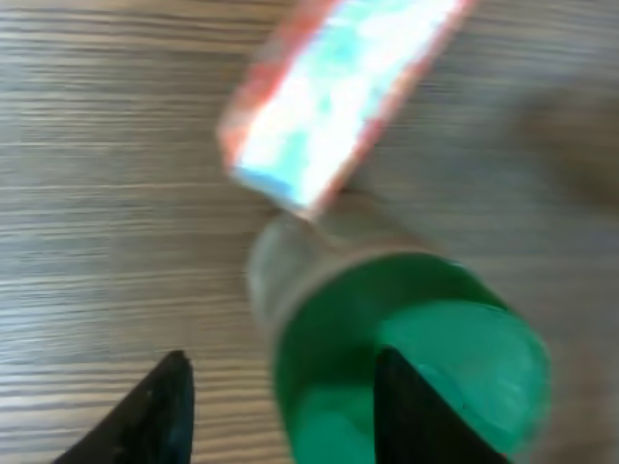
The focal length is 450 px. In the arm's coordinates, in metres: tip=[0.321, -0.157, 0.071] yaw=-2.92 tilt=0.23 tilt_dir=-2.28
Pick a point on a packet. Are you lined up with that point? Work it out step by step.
Packet: at (348, 78)
Where the gripper would land: (265, 314)
Error right in the image ~ 0.021 m
Error up in the image ~ 0.060 m
Image right, in the arm's axes = (cos(yaw), sin(yaw)) = (cos(-2.92), sin(-2.92)) = (-0.976, -0.220)
Image up, in the arm's axes = (-sin(yaw), cos(yaw)) = (0.220, -0.976)
Move = error right * image right + error up * image up = 0.021 * (-0.976, -0.220) + 0.060 * (0.220, -0.976) = (-0.007, -0.063) m
Target = tip + move = (0.321, -0.157) + (-0.007, -0.063) = (0.314, -0.220) m
Distance to move = sqrt((-0.007)**2 + (-0.063)**2) = 0.063 m
Lined up (within 0.02 m)? 0.063 >= 0.02, so no
